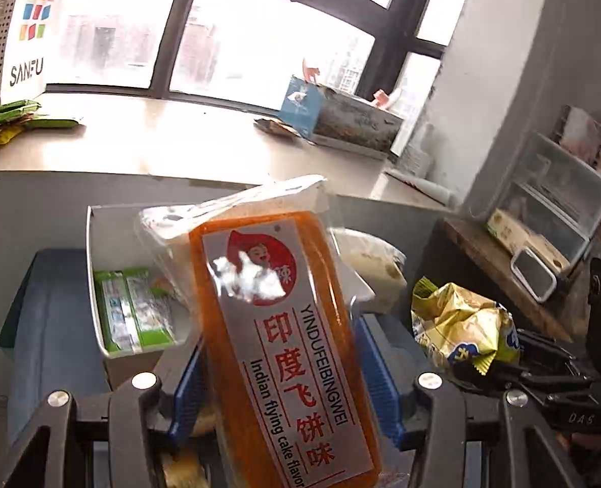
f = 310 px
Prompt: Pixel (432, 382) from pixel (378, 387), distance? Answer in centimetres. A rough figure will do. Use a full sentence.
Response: In the real scene, pixel (432, 382) and pixel (378, 387) are separated by 2 cm, point to point.

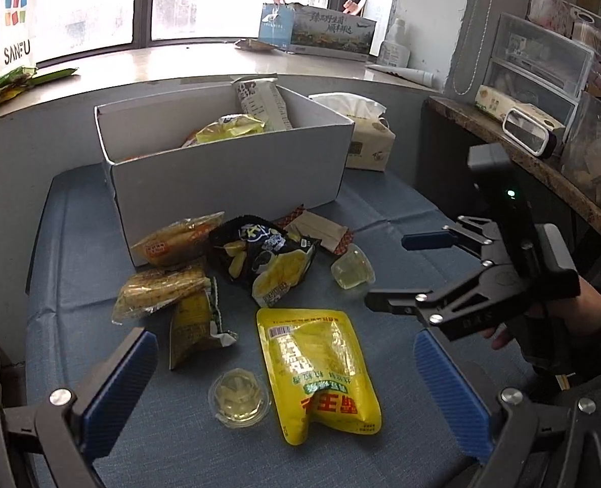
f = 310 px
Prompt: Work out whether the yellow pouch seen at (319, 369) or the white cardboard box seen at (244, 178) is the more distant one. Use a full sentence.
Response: Measured from the camera, the farther of the yellow pouch seen at (319, 369) and the white cardboard box seen at (244, 178) is the white cardboard box.

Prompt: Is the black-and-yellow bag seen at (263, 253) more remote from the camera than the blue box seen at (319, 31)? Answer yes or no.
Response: No.

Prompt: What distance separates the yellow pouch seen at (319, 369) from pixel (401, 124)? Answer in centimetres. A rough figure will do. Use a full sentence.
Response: The yellow pouch seen at (319, 369) and pixel (401, 124) are 70 cm apart.

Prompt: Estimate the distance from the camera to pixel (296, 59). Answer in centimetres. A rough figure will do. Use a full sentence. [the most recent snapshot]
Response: The distance between the lens and pixel (296, 59) is 68 cm.

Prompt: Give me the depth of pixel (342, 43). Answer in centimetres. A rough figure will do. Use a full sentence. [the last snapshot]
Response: The scene depth at pixel (342, 43) is 82 cm.

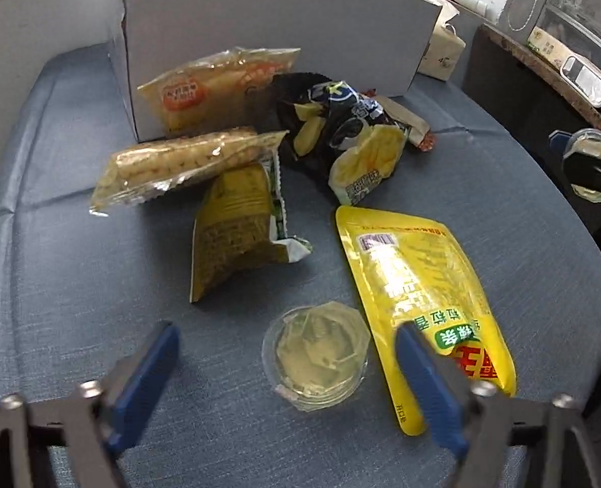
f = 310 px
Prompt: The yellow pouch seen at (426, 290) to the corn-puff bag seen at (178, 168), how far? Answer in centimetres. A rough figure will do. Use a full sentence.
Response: The yellow pouch seen at (426, 290) and the corn-puff bag seen at (178, 168) sit about 12 cm from each other.

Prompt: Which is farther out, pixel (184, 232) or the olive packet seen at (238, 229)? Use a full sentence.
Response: Of the pair pixel (184, 232) and the olive packet seen at (238, 229), the one farther out is pixel (184, 232).

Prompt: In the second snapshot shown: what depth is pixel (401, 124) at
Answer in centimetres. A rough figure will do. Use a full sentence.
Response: Looking through the camera, pixel (401, 124) is about 74 cm away.

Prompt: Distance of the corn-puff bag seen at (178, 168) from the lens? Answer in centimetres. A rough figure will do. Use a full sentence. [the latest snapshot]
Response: The corn-puff bag seen at (178, 168) is at a depth of 11 cm.

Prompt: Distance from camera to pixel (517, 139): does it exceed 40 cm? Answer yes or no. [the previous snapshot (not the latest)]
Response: Yes.

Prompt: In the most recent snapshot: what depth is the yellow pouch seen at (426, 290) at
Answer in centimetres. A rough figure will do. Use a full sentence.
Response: The depth of the yellow pouch seen at (426, 290) is 14 cm.

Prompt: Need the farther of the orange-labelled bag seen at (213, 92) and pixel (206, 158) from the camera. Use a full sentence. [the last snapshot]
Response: Out of the orange-labelled bag seen at (213, 92) and pixel (206, 158), the one further from the camera is the orange-labelled bag seen at (213, 92).

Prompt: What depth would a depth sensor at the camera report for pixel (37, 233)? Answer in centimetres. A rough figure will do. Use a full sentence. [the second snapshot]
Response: By my estimate, pixel (37, 233) is 43 cm from the camera.

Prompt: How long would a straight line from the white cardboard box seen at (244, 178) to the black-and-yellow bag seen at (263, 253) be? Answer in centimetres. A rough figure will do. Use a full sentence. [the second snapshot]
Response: The real-world distance between the white cardboard box seen at (244, 178) and the black-and-yellow bag seen at (263, 253) is approximately 9 cm.

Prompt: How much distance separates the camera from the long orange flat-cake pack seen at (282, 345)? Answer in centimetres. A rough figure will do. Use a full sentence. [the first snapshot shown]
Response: The long orange flat-cake pack seen at (282, 345) lies at roughly 10 cm from the camera.

